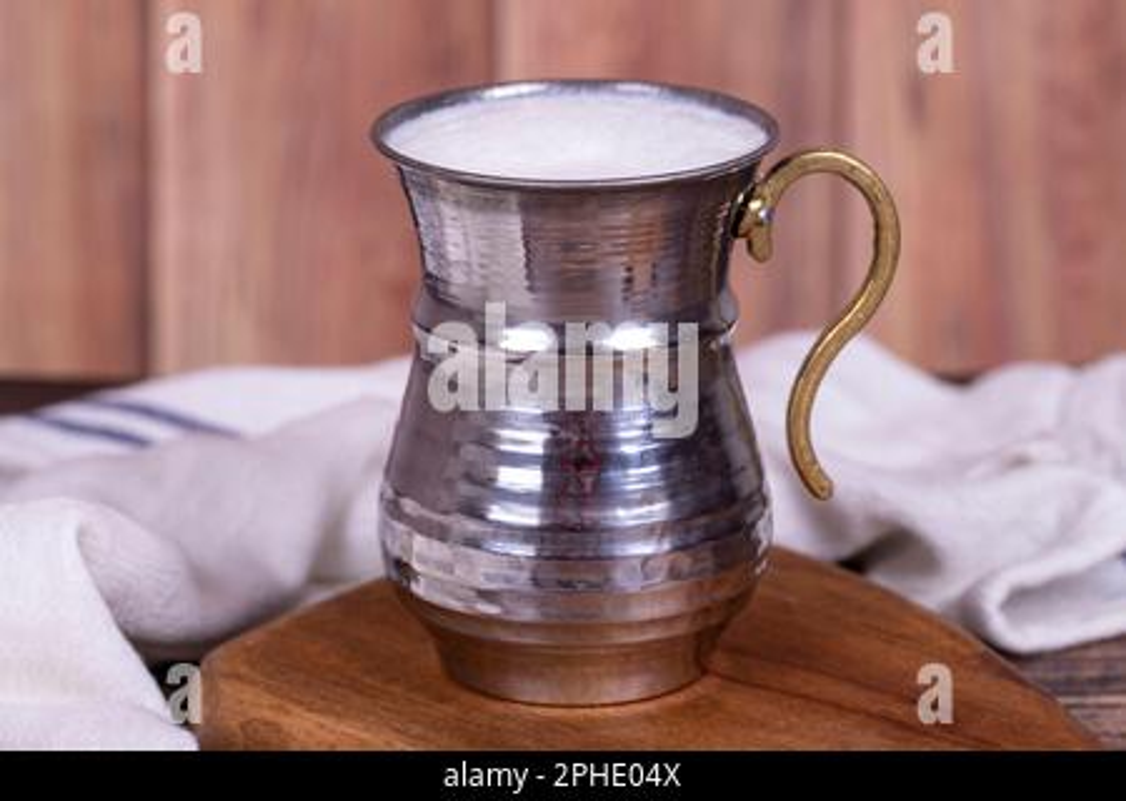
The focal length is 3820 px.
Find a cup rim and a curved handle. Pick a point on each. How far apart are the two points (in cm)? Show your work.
Cup rim: at (576, 83), depth ≈ 85.4 cm
Curved handle: at (854, 306), depth ≈ 82.3 cm
Gap across the image ≈ 7.8 cm
Depth gap = 85.4 - 82.3 = 3.1 cm
Straight-line distance = sqrt(gap across the image^2 + depth gap^2) = sqrt(7.8^2 + 3.1^2) = 8.4 cm
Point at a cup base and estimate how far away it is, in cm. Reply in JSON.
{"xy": [571, 664], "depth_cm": 82.6}
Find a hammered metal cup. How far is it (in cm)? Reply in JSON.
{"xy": [594, 486], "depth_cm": 81.0}
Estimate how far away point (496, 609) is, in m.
0.82
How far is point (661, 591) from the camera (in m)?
0.82
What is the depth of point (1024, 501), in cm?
97.4
